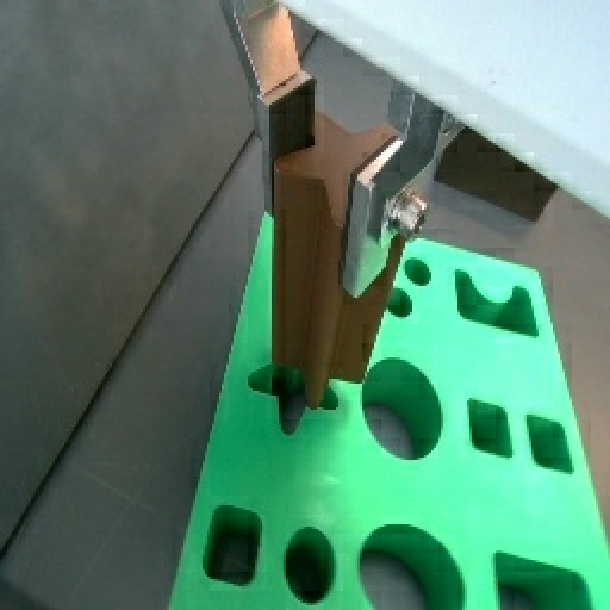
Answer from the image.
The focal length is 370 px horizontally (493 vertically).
<question>I want to know how far the spot at column 561, row 503 is from the camera. A rough figure will do.</question>
<answer>About 9 inches.</answer>
<question>What is the true 3D distance from the spot at column 561, row 503 to the spot at column 53, row 253? A rough figure will do.</question>
<answer>About 13 inches.</answer>
<question>How far is the spot at column 353, row 523 from where the picture was taken? A rough figure will do.</question>
<answer>About 8 inches.</answer>
<question>Tell me how far into the scene the spot at column 208, row 391 sits, measured from the camera. A rough figure will do.</question>
<answer>About 11 inches.</answer>
<question>Tell me whether the spot at column 432, row 360 is closer to the camera than the spot at column 179, row 44.</question>
<answer>Yes.</answer>
<question>Any idea how far the spot at column 353, row 523 is from the spot at column 432, row 360? A rough figure will do.</question>
<answer>About 4 inches.</answer>
<question>If you measured straight from the spot at column 208, row 391 to the spot at column 55, row 244 with a ruler, what would you get? A rough figure will do.</question>
<answer>About 5 inches.</answer>
